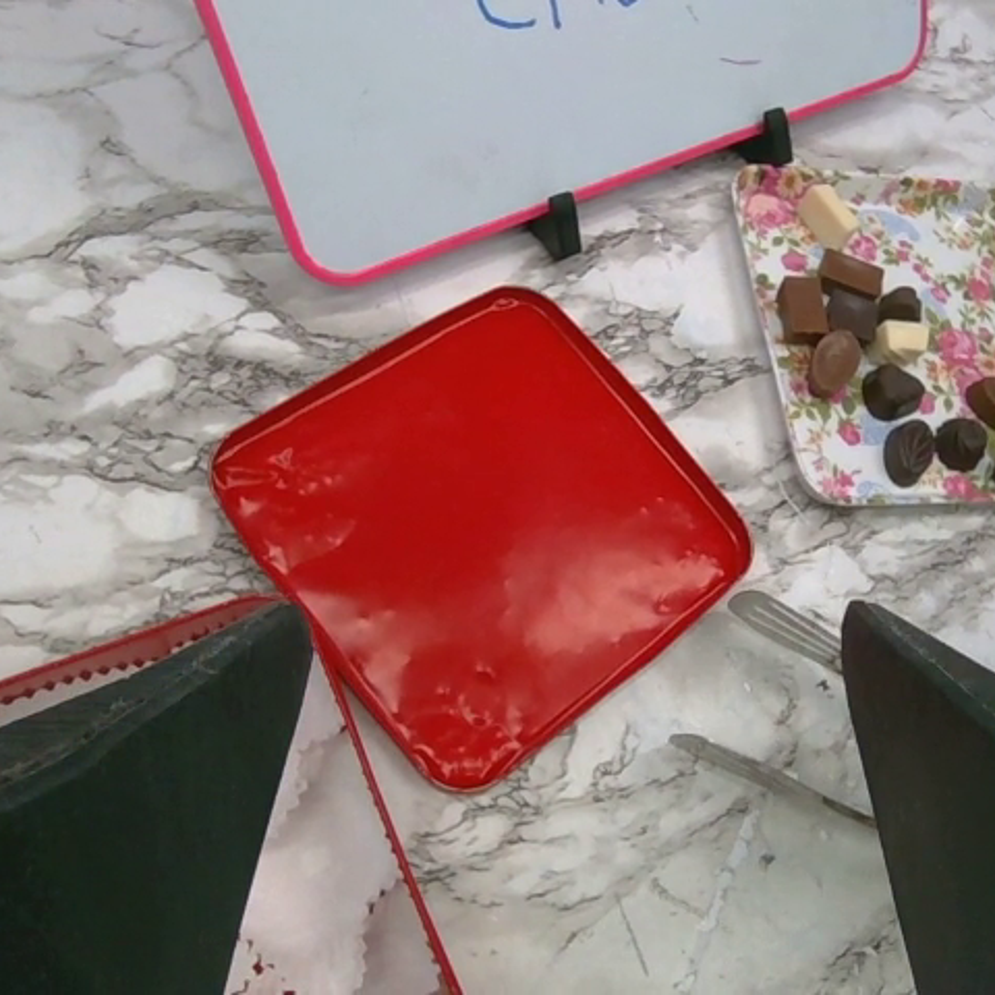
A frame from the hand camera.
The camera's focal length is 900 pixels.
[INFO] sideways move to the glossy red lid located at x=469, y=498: Left 6 cm
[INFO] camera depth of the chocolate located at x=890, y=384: 47 cm
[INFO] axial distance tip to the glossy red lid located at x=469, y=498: 18 cm
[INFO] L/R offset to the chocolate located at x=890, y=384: Right 15 cm
